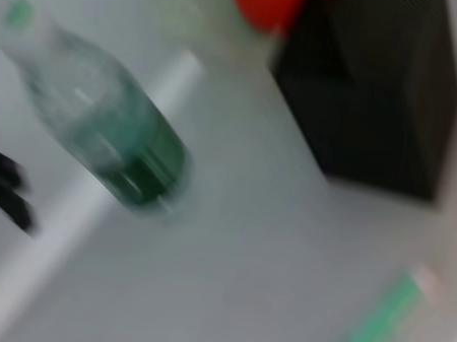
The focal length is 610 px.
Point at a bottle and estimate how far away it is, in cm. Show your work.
Pixel: (87, 98)
Edge pixels: (52, 132), (122, 67)
Span in the image = sqrt((122 - 52)**2 + (132 - 67)**2) = 96 px
True span ~ 5.7 cm
Depth = focal length * true span / span in the image = 610 * 5.7 / 96 = 36.2 cm
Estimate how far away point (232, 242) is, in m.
0.410
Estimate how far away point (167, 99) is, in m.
0.517
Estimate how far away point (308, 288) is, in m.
0.370
